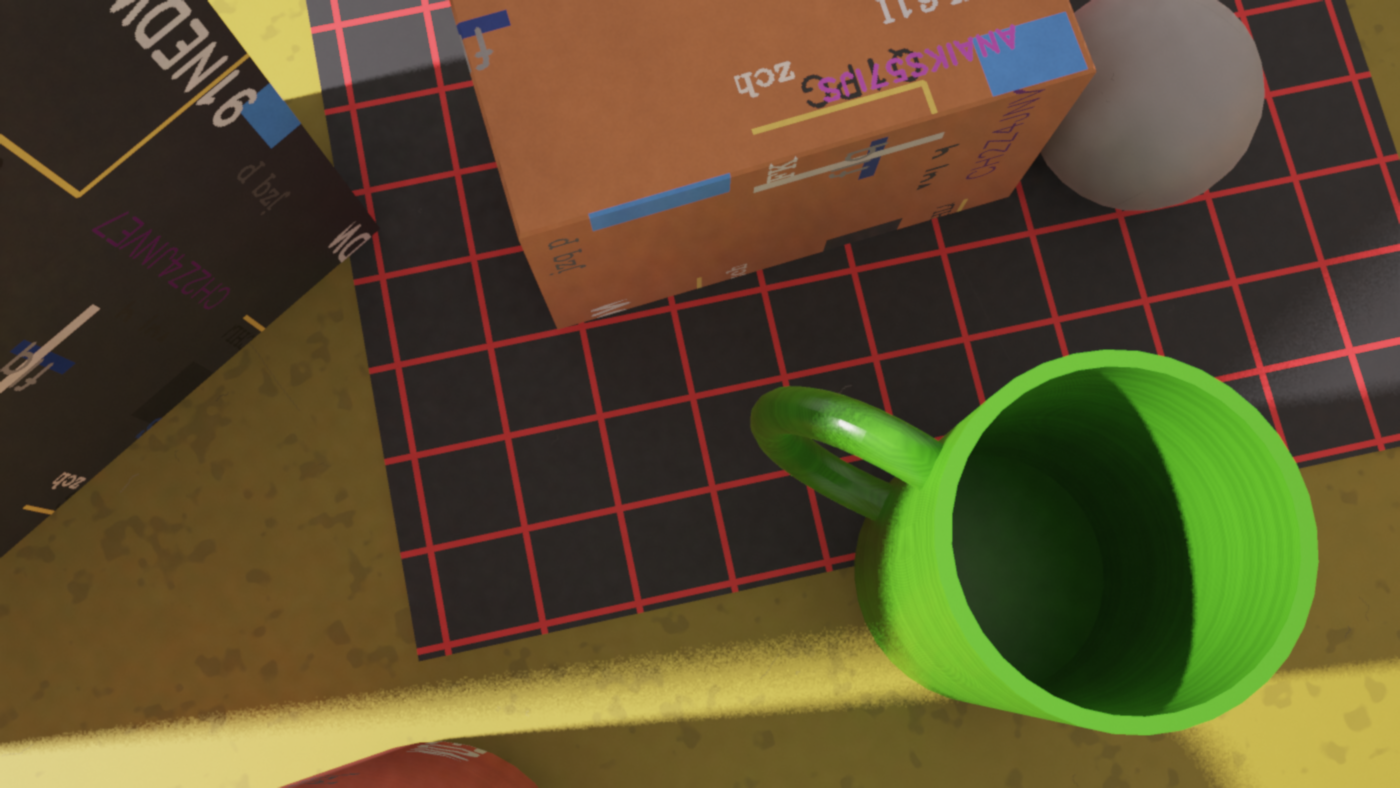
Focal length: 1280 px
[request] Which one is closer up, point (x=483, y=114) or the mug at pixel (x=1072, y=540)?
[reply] point (x=483, y=114)
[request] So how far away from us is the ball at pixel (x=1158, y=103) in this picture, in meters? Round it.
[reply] 0.30
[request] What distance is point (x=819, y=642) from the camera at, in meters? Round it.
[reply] 0.33
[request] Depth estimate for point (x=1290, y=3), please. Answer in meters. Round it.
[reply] 0.36
